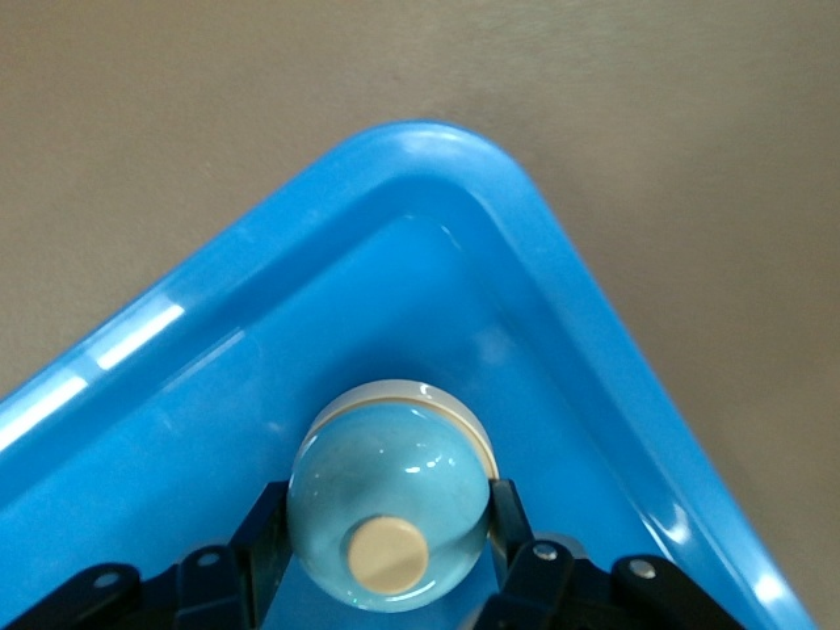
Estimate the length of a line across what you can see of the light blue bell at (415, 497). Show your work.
Physical size ≈ 5.4 cm
Opposite edges: (287, 489), (488, 502)
Apparent size = √((488 − 287)² + (502 − 489)²) = 201 px
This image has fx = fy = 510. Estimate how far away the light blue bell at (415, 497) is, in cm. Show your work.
Distance = focal length × physical size / apparent size = 510 × 5.4 / 201 = 13.7 cm
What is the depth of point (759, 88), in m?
0.158
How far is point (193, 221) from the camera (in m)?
0.161
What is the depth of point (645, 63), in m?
0.155
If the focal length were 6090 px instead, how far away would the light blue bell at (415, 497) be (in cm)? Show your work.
Distance = focal length × physical size / apparent size = 6090 × 5.4 / 201 = 163.6 cm
